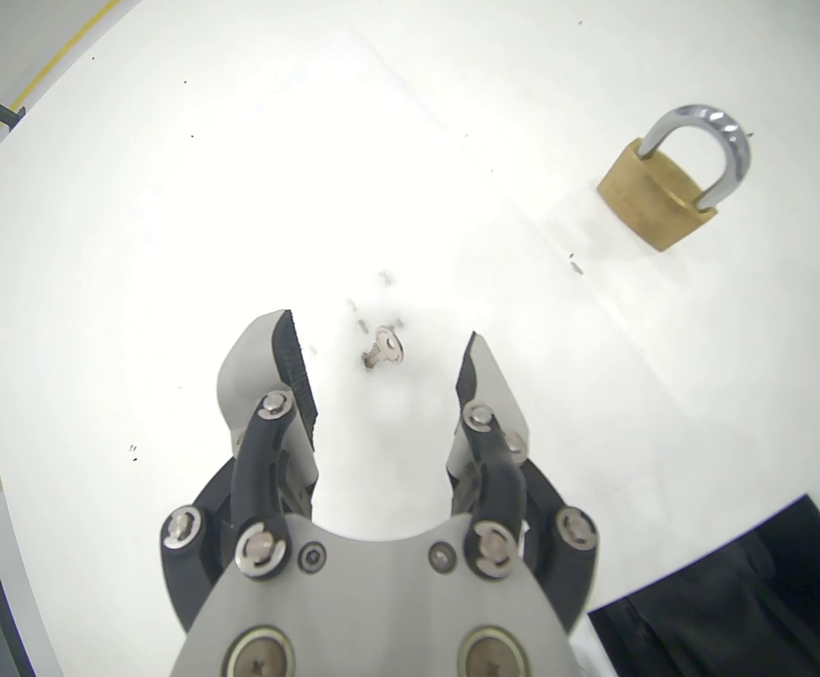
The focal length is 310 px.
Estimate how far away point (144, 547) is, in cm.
18.6
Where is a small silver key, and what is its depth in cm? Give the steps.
Location: (384, 346)
Edges: (376, 328), (383, 361)
Size in the image = sqrt((383 - 376)^2 + (361 - 328)^2) = 34 px
Actual size ≈ 1.8 cm
Distance = focal length * actual size / size in the image = 310 * 1.8 / 34 = 16.4 cm
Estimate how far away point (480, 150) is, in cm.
17.0
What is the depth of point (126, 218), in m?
0.223
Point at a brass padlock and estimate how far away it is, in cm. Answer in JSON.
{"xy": [667, 192], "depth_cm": 12.5}
